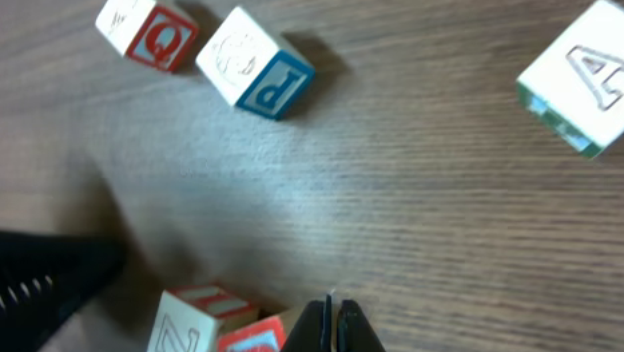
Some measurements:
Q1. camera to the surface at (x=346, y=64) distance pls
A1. Depth: 17.9 cm.

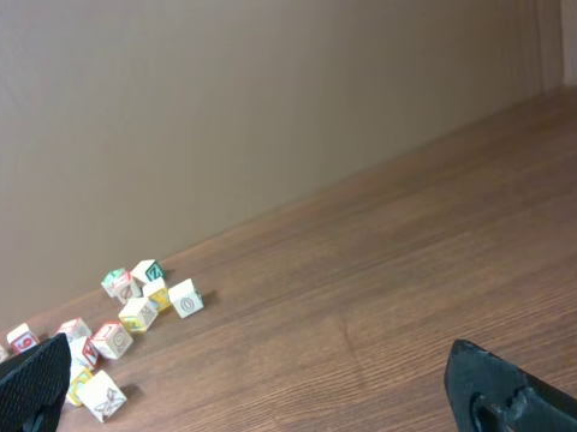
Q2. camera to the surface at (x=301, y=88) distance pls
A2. Depth: 57.4 cm.

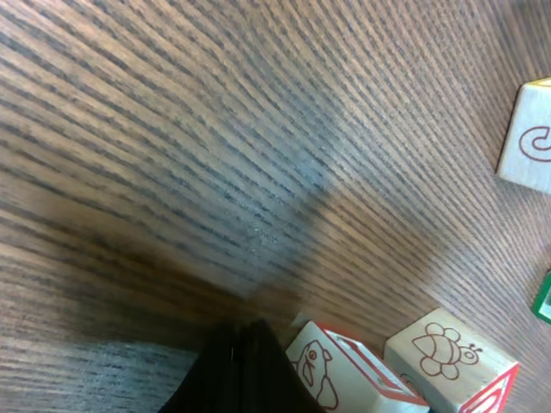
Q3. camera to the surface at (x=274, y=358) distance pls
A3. Depth: 7.1 cm.

